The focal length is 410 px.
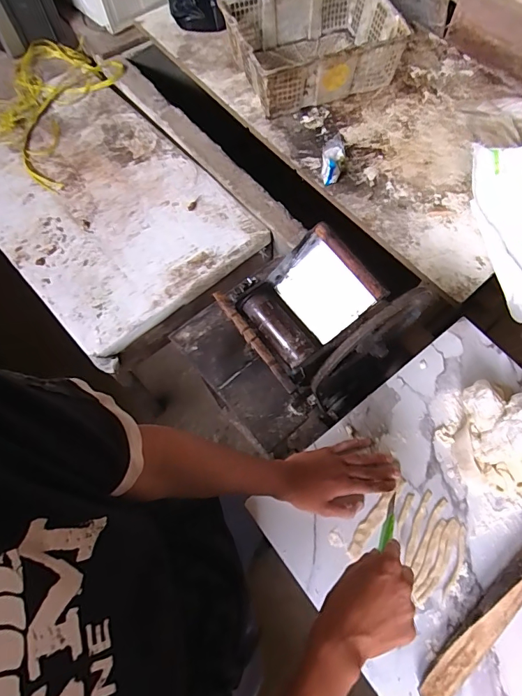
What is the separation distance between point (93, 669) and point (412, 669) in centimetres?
42.0

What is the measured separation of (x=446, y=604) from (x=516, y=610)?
0.085 meters

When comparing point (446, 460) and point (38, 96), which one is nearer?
point (446, 460)

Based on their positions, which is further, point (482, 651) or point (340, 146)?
point (340, 146)

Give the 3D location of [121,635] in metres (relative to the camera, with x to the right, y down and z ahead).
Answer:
(-0.105, 0.221, 0.341)

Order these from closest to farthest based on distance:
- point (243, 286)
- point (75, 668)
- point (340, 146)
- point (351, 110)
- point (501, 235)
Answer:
point (75, 668), point (243, 286), point (501, 235), point (340, 146), point (351, 110)

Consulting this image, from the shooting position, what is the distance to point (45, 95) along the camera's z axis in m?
1.233

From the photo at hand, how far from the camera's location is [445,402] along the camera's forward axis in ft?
2.132

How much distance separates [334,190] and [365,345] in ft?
1.934

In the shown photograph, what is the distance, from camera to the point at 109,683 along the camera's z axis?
317 mm

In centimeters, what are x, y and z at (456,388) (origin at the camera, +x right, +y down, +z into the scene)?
(32.6, 6.6, 65.8)

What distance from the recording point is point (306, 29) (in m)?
1.284

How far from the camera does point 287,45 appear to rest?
1315 mm

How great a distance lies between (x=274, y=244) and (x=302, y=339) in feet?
1.554

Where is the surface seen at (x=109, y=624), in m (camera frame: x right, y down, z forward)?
(-0.112, 0.208, 0.335)

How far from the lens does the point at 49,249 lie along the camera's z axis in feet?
3.496

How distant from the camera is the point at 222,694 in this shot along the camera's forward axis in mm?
437

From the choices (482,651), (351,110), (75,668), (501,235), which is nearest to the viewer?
(75,668)

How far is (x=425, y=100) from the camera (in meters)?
1.203

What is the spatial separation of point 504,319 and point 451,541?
73.5 centimetres

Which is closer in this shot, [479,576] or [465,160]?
[479,576]

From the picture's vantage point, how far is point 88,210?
1.101m

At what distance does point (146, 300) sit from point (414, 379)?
2.119 feet
